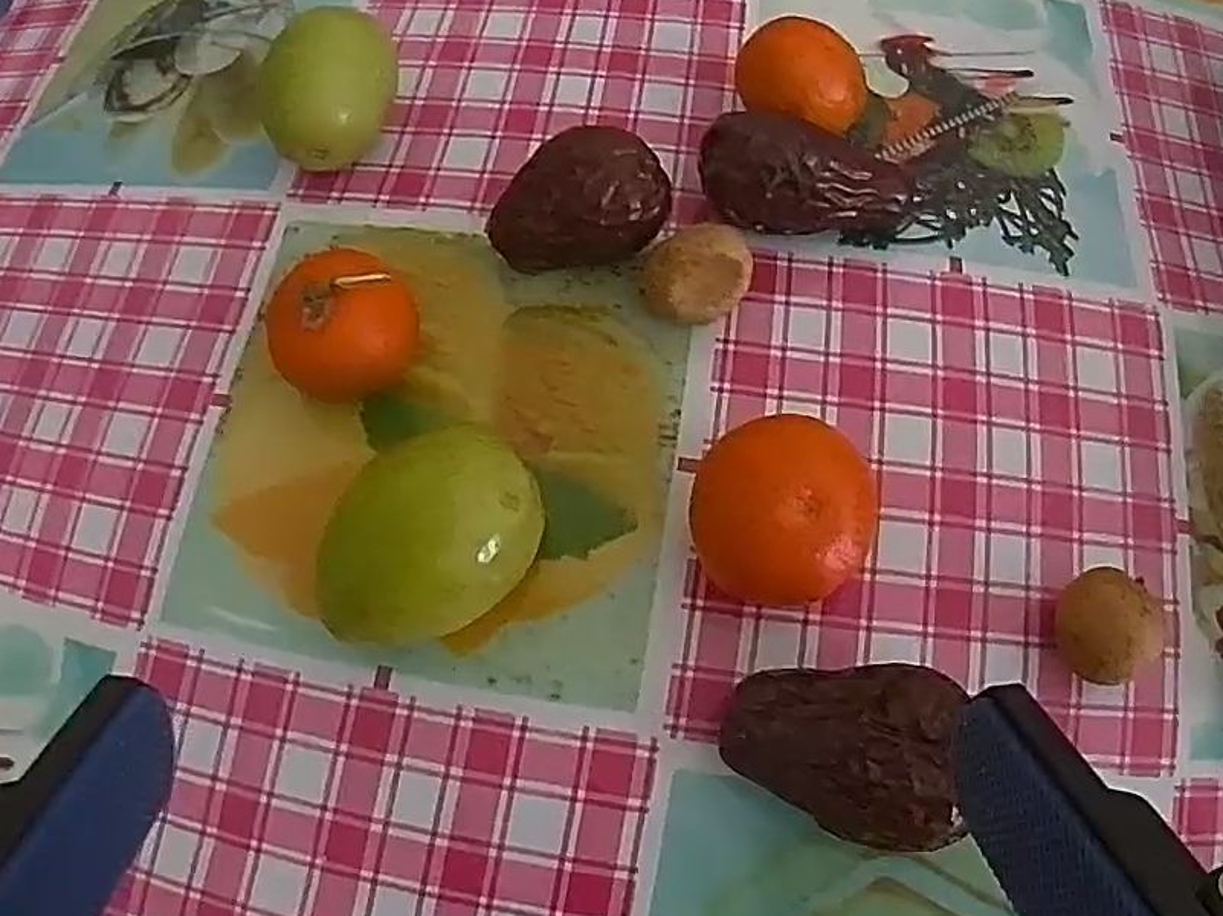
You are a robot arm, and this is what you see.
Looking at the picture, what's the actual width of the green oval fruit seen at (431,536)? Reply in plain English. Best guess: 0.049 meters.
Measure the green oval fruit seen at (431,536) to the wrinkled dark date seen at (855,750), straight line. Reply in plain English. Looks like 0.089 meters.
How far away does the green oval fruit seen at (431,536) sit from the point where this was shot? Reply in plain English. I'd say 0.176 meters.
